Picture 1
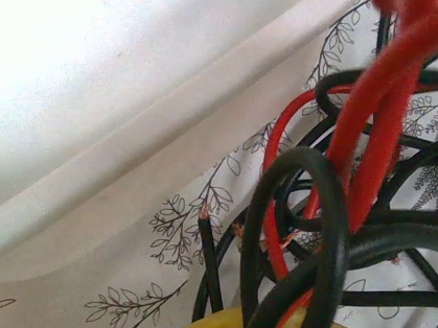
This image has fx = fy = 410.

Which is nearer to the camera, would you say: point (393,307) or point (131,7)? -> It's point (393,307).
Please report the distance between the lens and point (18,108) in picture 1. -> The depth is 142 mm.
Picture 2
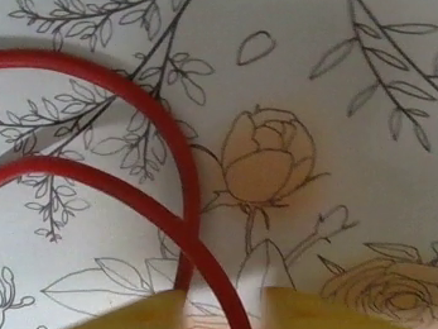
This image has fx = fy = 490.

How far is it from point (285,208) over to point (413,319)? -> The distance is about 34 mm.
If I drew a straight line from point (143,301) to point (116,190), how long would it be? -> Around 20 mm, point to point.
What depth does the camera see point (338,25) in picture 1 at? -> Point (338,25) in picture 1 sits about 142 mm away.
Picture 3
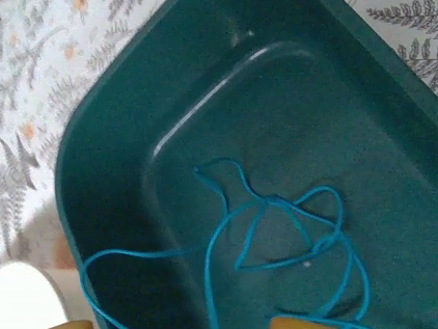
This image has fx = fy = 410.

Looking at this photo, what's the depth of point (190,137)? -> About 243 mm.
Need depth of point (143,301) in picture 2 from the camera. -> 86 mm from the camera.
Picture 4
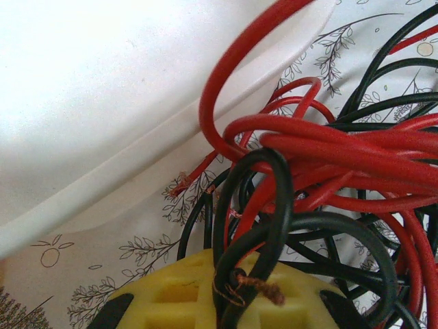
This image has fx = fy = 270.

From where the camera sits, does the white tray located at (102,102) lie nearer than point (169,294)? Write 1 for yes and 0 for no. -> 0
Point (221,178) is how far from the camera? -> Looks like 121 mm.
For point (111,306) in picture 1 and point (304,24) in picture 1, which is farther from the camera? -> Point (111,306) in picture 1 is farther.
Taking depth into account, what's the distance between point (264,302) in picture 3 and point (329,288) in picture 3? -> ~35 mm
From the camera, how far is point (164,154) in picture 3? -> Its depth is about 251 mm.
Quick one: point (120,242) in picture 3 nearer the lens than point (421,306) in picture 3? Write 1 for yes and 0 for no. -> 0
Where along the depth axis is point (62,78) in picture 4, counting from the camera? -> 138 mm or so.
